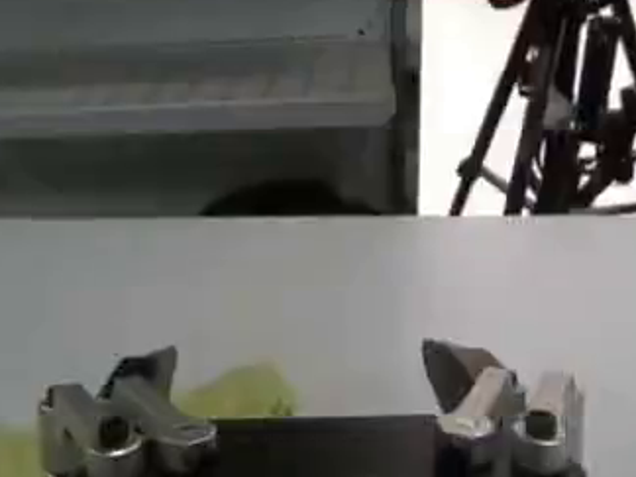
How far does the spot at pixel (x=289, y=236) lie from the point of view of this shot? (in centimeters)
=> 38.9 centimeters
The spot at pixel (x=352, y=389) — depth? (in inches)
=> 10.5 inches
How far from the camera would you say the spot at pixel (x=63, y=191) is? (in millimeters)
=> 1310 millimeters
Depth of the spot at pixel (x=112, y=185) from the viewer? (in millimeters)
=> 1292 millimeters
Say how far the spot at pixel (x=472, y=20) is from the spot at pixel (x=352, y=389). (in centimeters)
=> 104.2 centimeters
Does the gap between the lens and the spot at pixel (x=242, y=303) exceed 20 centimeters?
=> Yes
